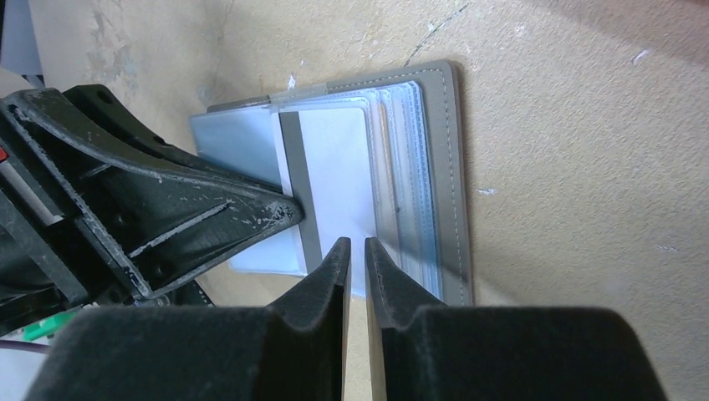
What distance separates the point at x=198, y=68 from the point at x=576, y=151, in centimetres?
Approximately 21.4 centimetres.
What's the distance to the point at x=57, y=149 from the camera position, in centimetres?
Approximately 14.9 centimetres.
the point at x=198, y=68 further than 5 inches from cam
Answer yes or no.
Yes.
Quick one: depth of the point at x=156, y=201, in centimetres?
Approximately 16.8 centimetres.
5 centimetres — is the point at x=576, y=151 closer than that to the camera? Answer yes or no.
No.
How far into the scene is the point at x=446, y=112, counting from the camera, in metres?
Approximately 0.129 metres.
